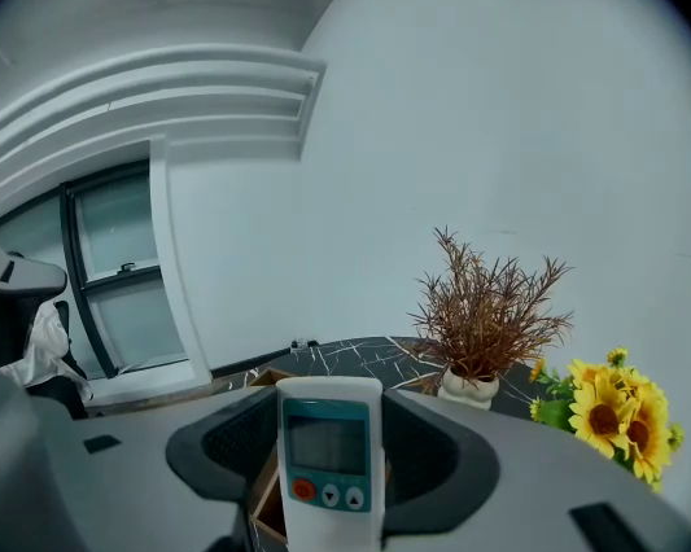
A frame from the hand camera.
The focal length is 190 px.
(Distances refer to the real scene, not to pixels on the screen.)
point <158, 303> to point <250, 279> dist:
3 feet
